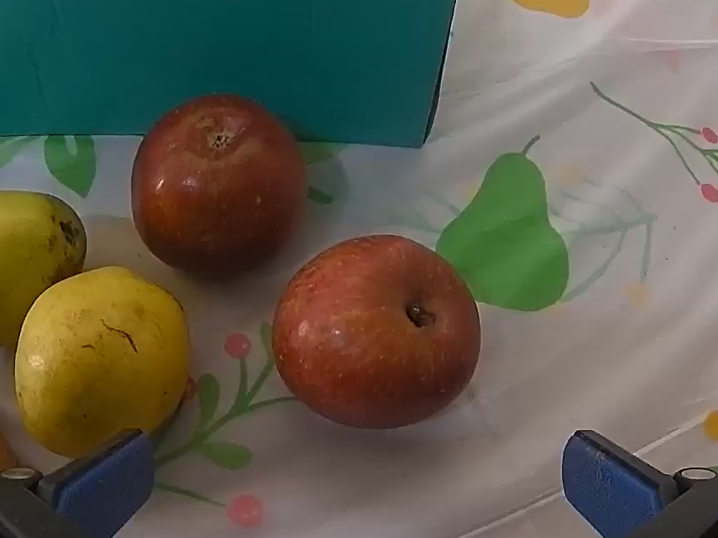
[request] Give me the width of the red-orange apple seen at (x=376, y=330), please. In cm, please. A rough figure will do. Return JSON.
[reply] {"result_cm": 7}
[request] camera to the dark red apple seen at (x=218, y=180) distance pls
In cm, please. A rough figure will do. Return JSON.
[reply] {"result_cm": 21}
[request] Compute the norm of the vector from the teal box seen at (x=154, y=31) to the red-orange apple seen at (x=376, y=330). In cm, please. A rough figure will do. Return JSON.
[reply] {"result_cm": 15}
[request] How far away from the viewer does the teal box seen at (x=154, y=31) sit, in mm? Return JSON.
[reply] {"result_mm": 227}
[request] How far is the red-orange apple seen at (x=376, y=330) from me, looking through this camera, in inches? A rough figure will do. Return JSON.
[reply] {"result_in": 7}
